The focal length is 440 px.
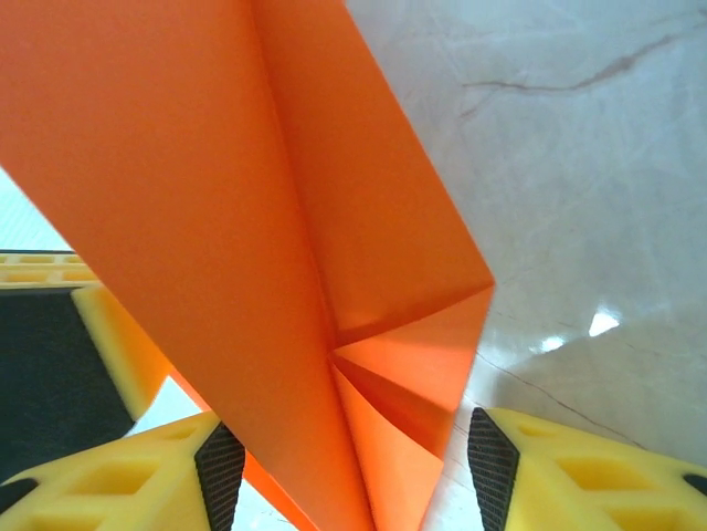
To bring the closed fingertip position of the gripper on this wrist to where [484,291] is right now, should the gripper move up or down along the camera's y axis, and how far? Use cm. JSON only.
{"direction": "up", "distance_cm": 3.0}

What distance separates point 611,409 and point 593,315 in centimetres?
1.9

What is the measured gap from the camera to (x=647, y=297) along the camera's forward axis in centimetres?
6.8

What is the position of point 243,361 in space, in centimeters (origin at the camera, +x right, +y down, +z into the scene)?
(-2.0, 1.8, 8.4)

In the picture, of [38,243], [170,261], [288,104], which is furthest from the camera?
[38,243]

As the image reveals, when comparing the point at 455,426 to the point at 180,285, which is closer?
the point at 180,285

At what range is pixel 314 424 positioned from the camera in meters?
0.103

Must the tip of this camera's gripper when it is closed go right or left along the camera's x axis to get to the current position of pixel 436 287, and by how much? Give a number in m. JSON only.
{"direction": "right", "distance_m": 0.017}

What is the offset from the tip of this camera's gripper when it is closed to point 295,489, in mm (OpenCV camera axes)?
(-14, 15, 5)

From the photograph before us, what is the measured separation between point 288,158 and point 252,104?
1.5cm

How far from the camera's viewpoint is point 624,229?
0.067m

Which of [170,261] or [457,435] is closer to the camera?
[170,261]

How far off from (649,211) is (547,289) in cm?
2.1

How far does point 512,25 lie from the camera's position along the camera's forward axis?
0.068m

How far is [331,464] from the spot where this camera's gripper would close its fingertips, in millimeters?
23

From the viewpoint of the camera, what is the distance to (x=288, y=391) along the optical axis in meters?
0.095

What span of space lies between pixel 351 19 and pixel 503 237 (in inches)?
2.05

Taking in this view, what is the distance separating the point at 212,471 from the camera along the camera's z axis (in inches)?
2.98

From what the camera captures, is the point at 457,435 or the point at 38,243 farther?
the point at 38,243

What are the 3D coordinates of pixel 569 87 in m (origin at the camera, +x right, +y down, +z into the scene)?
(0.034, -0.027, 0.065)

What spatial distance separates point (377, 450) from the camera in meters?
0.114

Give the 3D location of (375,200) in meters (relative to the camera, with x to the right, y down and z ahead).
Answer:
(0.006, -0.014, 0.095)

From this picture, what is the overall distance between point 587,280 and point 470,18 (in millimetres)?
48

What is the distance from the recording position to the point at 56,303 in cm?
9.0

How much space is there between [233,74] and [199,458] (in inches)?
2.82

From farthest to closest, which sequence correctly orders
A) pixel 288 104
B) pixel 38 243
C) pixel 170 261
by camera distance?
pixel 38 243, pixel 288 104, pixel 170 261

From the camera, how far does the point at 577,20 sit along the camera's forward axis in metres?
0.062
